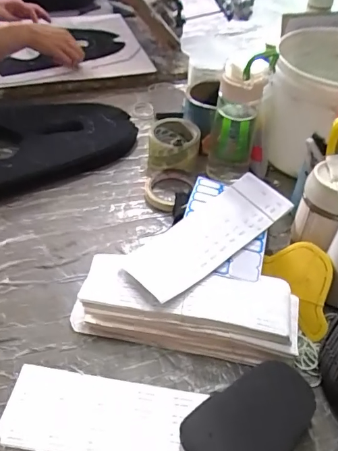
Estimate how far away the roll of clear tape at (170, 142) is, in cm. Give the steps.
Edge pixels: (173, 118), (174, 169)
Physical size ≈ 9.5 cm
Size in the image = √((174 - 173)² + (169 - 118)²) = 51 px
Focal length ≈ 420 px
Distance = focal length · physical size / size in the image = 420 · 9.5 / 51 = 78.2 cm
